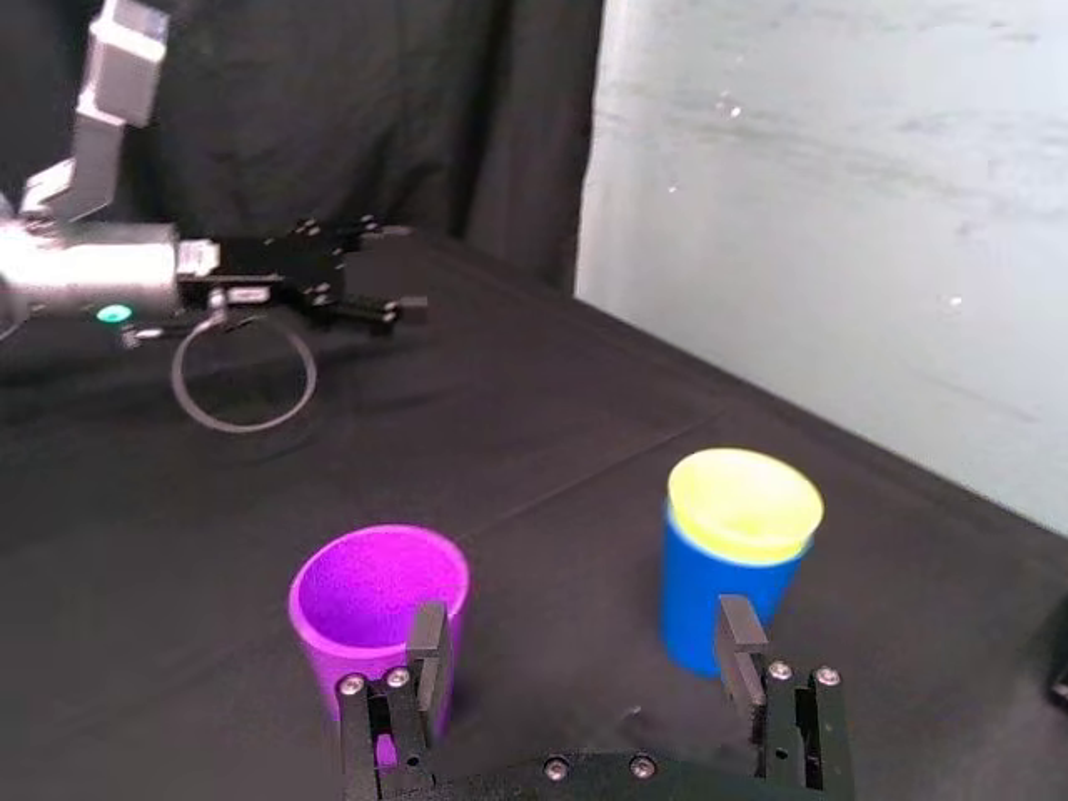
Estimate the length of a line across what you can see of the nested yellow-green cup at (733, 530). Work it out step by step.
True size ≈ 10.8 cm
Opposite edges: (682, 667), (762, 454)
Size in pixels = √((762 - 682)² + (667 - 454)²) = 228 px
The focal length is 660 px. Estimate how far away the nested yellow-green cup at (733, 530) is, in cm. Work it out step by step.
Depth = focal length × true size / size in pixels = 660 × 10.8 / 228 = 31.3 cm
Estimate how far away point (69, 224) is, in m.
0.362
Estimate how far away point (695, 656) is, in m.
0.306
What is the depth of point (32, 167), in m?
0.675
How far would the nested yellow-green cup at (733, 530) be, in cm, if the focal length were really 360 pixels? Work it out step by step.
Depth = focal length × true size / size in pixels = 360 × 10.8 / 228 = 17.1 cm
